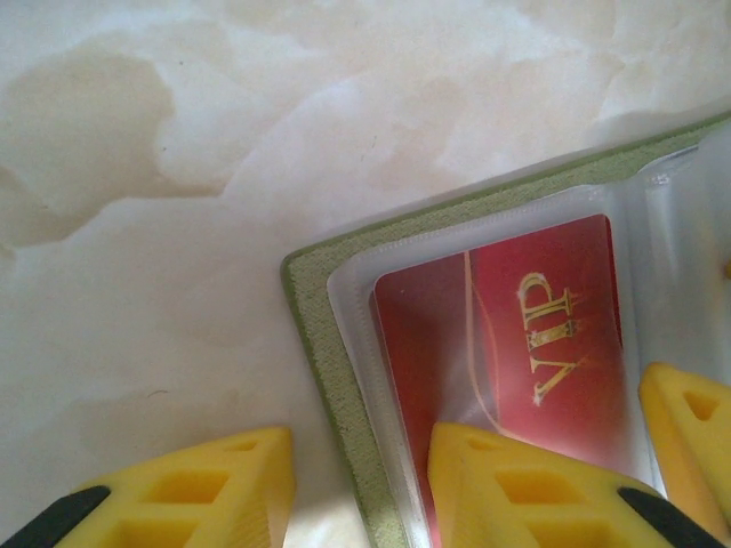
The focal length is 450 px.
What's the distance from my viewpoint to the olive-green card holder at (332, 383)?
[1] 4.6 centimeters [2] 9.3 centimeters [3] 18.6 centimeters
[2] 9.3 centimeters
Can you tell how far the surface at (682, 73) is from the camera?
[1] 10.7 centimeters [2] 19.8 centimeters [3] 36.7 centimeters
[1] 10.7 centimeters
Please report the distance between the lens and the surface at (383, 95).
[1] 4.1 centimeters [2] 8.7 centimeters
[2] 8.7 centimeters
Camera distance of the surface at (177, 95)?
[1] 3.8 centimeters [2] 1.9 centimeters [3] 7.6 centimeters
[3] 7.6 centimeters
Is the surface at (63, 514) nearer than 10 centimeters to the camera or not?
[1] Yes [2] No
[1] Yes
